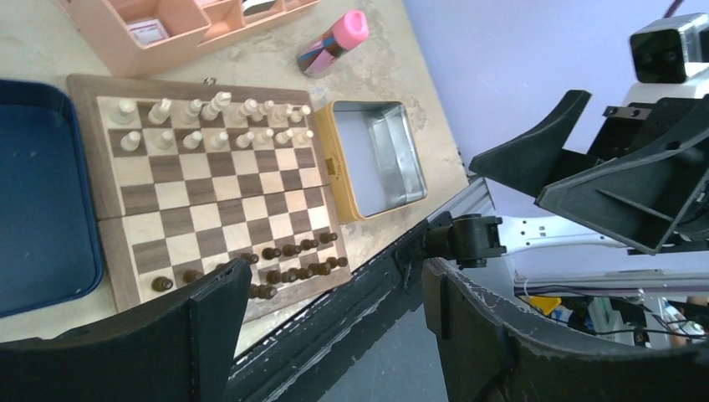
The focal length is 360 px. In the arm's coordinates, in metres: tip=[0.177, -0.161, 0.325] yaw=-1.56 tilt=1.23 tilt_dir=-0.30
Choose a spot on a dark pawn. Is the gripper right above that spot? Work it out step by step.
Dark pawn: pixel (160, 284)
Going straight down, the gripper lands at: (151, 290)
Offset right in the picture ≈ -0.001 m
Offset up in the picture ≈ 0.005 m
Picture right, in the arm's axes = (cos(yaw), sin(yaw)) = (cos(-1.56), sin(-1.56)) = (0.011, -1.000)
Picture up, in the arm's axes = (-sin(yaw), cos(yaw)) = (1.000, 0.011)
Move = offset right × picture right + offset up × picture up = -0.001 × (0.011, -1.000) + 0.005 × (1.000, 0.011) = (0.005, 0.001) m
Goal = tip + move = (0.177, -0.161) + (0.005, 0.001) = (0.182, -0.160) m
Length of the move = √(0.005² + 0.001²) = 0.005 m
Lined up (within 0.02 m)? 0.005 < 0.02, so yes
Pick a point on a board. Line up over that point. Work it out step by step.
Board: pixel (198, 205)
Going straight down, the gripper lands at: (151, 290)
Offset right in the picture ≈ 0.028 m
Offset up in the picture ≈ 0.093 m
Picture right, in the arm's axes = (cos(yaw), sin(yaw)) = (cos(-1.56), sin(-1.56)) = (0.011, -1.000)
Picture up, in the arm's axes = (-sin(yaw), cos(yaw)) = (1.000, 0.011)
Move = offset right × picture right + offset up × picture up = 0.028 × (0.011, -1.000) + 0.093 × (1.000, 0.011) = (0.093, -0.027) m
Goal = tip + move = (0.177, -0.161) + (0.093, -0.027) = (0.270, -0.188) m
Length of the move = √(0.093² + (-0.027)²) = 0.097 m
Lined up to begin with (within 0.02 m)? 0.097 ≥ 0.02, so no
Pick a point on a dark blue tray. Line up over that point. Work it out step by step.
Dark blue tray: pixel (50, 246)
Going straight down, the gripper lands at: (151, 290)
Offset right in the picture ≈ -0.089 m
Offset up in the picture ≈ 0.036 m
Picture right, in the arm's axes = (cos(yaw), sin(yaw)) = (cos(-1.56), sin(-1.56)) = (0.011, -1.000)
Picture up, in the arm's axes = (-sin(yaw), cos(yaw)) = (1.000, 0.011)
Move = offset right × picture right + offset up × picture up = -0.089 × (0.011, -1.000) + 0.036 × (1.000, 0.011) = (0.035, 0.089) m
Goal = tip + move = (0.177, -0.161) + (0.035, 0.089) = (0.212, -0.072) m
Length of the move = √(0.035² + 0.089²) = 0.096 m
Lined up to begin with (within 0.02 m)? 0.096 ≥ 0.02, so no
